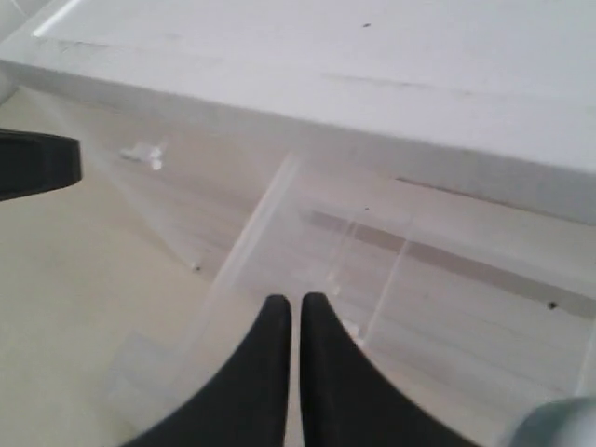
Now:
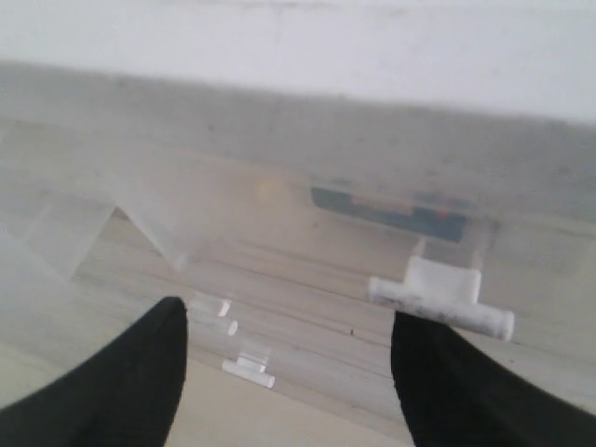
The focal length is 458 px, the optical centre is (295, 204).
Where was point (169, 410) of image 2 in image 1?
on the gripper
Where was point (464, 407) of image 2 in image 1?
on the gripper
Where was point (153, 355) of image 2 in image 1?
on the gripper
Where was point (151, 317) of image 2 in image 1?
on the gripper
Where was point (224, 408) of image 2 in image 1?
hidden
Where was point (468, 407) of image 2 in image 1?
on the gripper
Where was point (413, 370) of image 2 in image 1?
on the gripper
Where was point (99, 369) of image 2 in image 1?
on the gripper
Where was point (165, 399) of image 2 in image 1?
on the gripper
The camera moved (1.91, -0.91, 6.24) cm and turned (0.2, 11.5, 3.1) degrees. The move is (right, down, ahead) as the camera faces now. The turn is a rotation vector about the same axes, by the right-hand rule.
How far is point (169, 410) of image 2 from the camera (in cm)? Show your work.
Match in image 1: it moves with the camera, so can't triangulate
Depth by eye ≈ 9.8 cm
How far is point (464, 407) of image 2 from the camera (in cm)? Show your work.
Match in image 1: it moves with the camera, so can't triangulate
Depth by eye ≈ 7.7 cm
